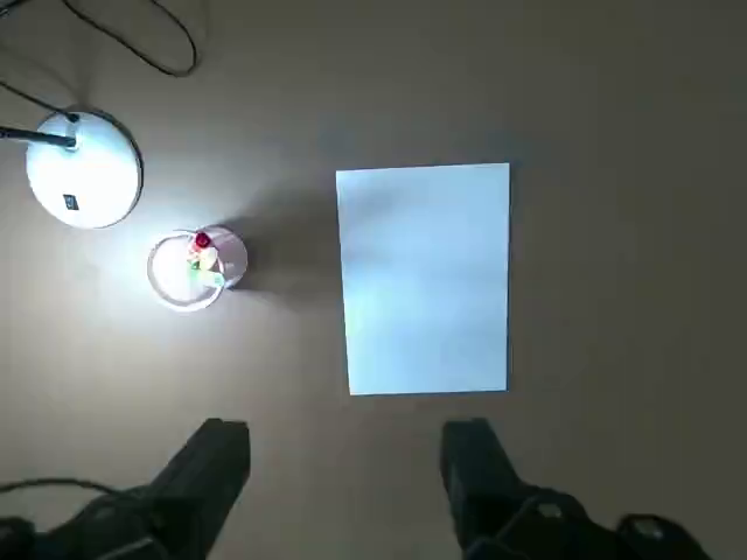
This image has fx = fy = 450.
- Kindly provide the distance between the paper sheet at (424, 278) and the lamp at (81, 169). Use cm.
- 43.4 cm.
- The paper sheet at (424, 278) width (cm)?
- 21.2 cm.
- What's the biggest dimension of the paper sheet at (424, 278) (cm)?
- 29.7 cm.
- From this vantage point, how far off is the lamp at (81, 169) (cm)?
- 53.1 cm.
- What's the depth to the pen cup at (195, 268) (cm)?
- 51.0 cm.
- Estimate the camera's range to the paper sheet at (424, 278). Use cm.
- 57.8 cm.
